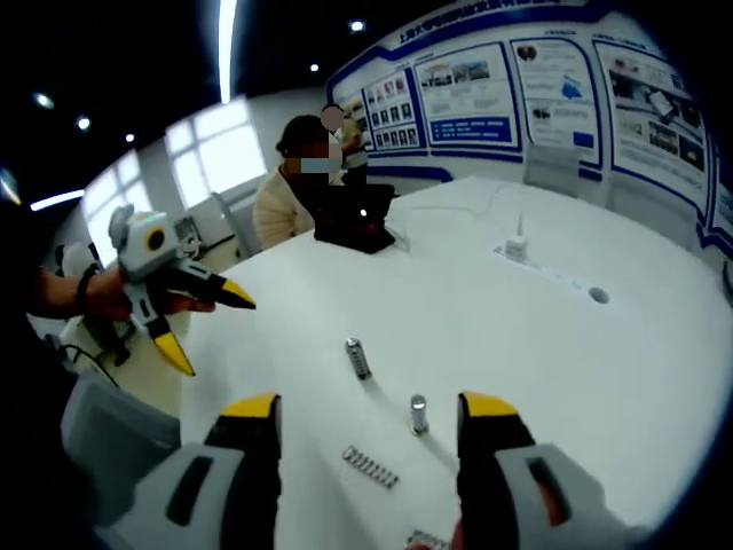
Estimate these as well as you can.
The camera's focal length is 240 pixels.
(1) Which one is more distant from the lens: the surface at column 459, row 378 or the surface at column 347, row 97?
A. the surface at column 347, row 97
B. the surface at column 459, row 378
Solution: A
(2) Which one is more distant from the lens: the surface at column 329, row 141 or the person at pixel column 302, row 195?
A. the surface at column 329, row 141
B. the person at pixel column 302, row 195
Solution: B
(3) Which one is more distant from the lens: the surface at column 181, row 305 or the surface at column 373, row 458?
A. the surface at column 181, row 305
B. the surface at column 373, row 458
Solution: A
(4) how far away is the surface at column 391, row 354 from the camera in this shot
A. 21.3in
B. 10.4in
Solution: B
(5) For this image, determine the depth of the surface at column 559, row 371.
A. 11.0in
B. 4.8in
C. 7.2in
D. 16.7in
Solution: C
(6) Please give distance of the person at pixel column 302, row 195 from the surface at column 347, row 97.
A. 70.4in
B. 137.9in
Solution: B
